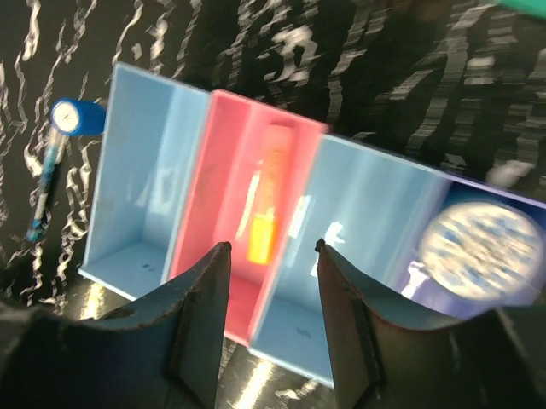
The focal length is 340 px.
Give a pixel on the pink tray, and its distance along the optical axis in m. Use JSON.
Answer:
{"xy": [218, 170], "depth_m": 0.263}

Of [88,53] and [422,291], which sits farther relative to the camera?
[88,53]

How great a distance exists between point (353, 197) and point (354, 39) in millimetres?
121

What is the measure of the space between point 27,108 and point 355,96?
1.048 ft

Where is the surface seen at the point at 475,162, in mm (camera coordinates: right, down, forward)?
(152, -35, 252)

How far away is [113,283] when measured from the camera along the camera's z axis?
265 mm

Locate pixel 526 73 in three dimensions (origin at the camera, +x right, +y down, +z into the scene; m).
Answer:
(0.176, -0.094, 0.232)

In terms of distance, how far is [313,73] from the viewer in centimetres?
26.3

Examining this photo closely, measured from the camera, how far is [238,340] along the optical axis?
246 millimetres

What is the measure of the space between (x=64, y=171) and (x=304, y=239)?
0.835ft

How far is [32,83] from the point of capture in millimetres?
323

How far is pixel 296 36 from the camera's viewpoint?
260 millimetres

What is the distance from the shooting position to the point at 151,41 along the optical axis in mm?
287

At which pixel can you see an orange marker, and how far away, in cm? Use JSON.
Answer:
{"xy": [263, 229], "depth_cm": 28.2}

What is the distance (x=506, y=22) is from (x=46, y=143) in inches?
16.21

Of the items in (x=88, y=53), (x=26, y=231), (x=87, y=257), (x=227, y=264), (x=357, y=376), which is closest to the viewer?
(x=357, y=376)

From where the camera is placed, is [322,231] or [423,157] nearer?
[423,157]

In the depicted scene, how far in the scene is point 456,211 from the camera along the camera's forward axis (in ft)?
0.630

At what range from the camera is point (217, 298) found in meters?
0.115
